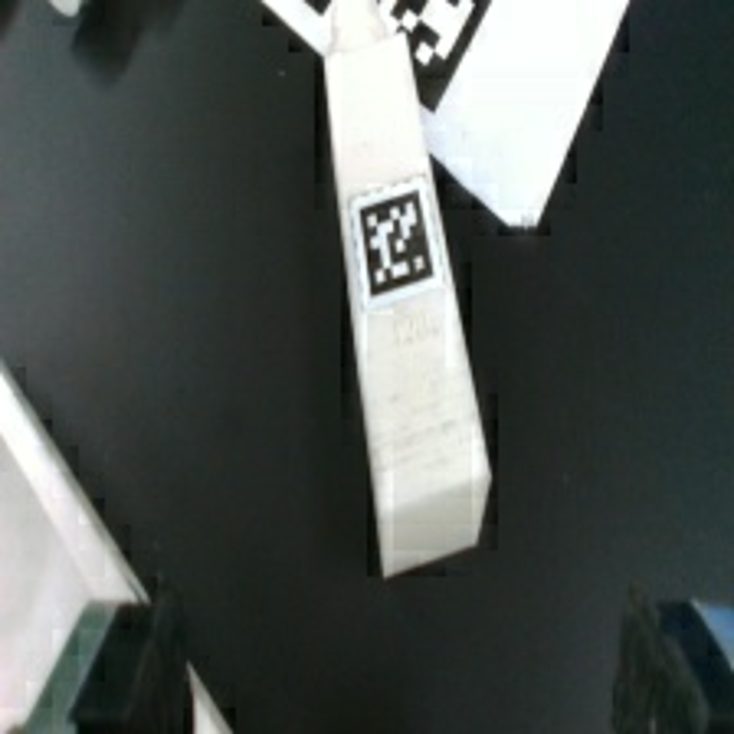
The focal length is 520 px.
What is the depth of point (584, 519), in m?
0.164
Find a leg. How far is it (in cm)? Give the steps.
Position in the image: (411, 312)
Endpoints: (352, 310), (453, 298)
Apparent size = √((453 - 352)² + (310 - 298)²) = 102 px
Real size ≈ 3.0 cm
Depth = focal length · real size / apparent size = 520 · 3.0 / 102 = 15.3 cm
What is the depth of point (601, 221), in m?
0.197
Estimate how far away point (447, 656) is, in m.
0.153
